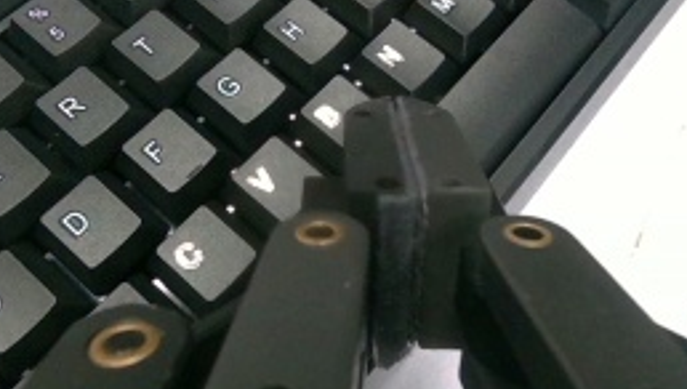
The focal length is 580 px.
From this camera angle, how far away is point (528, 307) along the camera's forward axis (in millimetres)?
64

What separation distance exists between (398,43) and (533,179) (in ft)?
0.144

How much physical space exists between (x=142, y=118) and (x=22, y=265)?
0.113 ft

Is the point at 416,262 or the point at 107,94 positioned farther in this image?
the point at 107,94

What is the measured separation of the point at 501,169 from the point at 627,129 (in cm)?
4.4

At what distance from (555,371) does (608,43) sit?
9.9cm

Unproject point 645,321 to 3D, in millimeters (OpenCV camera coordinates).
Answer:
(33, 14, 62)

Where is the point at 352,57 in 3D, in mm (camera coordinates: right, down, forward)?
(2, -30, 125)

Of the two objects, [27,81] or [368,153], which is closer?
[368,153]

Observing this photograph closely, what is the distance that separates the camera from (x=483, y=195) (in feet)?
0.269

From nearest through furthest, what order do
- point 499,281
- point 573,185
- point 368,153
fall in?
point 499,281
point 368,153
point 573,185

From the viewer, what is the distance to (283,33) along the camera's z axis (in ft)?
0.394

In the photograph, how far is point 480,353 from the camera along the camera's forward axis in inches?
3.15

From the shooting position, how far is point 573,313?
0.063m

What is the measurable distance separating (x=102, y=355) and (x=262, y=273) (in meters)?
0.020

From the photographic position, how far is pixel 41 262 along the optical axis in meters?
0.102

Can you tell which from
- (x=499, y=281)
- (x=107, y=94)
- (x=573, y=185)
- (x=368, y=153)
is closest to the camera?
(x=499, y=281)

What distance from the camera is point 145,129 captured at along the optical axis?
11.0cm

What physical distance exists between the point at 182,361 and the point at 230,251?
0.136 feet

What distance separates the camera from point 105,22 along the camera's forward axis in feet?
0.389

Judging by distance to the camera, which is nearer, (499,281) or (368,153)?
(499,281)

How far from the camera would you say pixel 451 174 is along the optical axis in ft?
0.278

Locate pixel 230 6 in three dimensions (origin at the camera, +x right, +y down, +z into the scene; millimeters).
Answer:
(-23, -39, 121)
